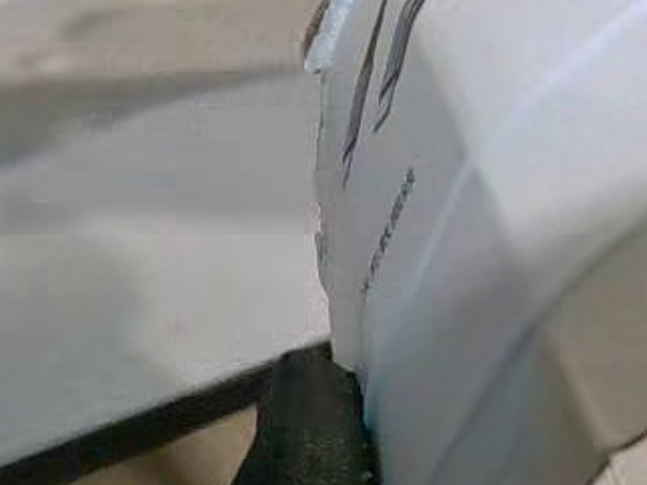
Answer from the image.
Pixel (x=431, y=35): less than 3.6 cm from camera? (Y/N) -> N.
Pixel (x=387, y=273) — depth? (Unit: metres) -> 0.075 m.
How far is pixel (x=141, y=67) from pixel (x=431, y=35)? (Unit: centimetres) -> 23.7 cm.
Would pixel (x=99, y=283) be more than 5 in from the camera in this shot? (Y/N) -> Y.
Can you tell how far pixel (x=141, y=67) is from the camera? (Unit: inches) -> 11.9 in.
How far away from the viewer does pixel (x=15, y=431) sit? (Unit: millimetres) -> 170 mm.
